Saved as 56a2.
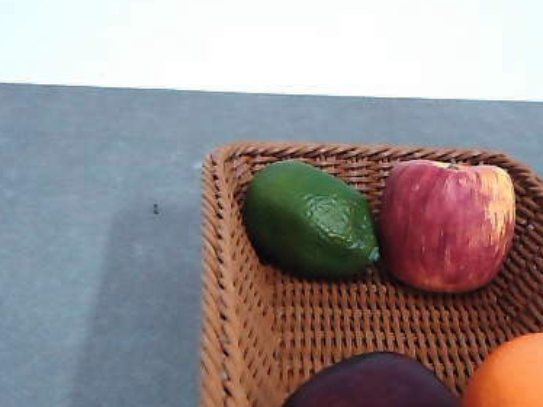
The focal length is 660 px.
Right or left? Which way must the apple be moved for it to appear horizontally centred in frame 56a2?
left

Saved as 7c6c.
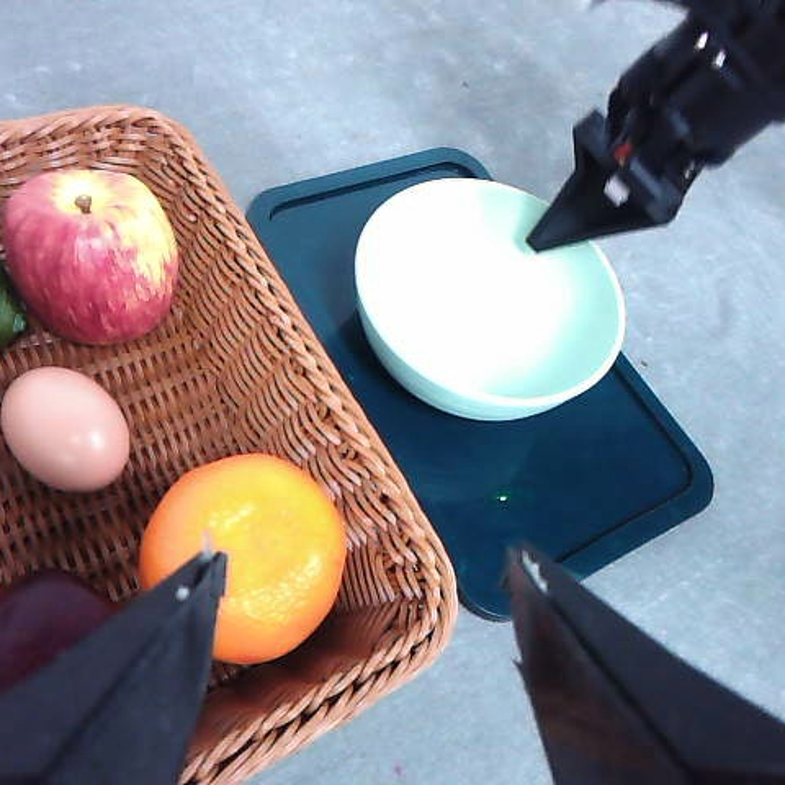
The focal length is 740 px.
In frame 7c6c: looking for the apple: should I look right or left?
left

